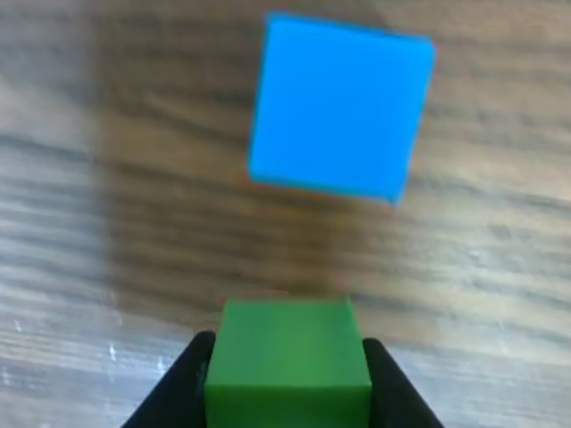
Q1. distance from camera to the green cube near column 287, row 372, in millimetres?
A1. About 77 millimetres

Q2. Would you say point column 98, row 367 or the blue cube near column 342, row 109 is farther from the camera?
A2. Point column 98, row 367

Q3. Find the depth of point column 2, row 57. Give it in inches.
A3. About 4.1 inches

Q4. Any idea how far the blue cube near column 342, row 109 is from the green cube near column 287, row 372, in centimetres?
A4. About 4.4 centimetres

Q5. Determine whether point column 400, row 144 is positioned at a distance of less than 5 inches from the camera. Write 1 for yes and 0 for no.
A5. 1

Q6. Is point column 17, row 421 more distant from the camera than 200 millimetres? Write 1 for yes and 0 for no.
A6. 0

